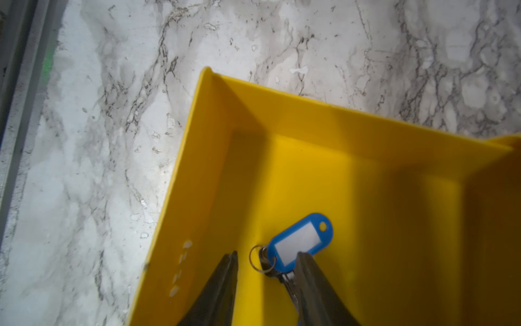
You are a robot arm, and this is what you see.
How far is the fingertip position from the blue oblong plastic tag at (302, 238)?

1.6 inches

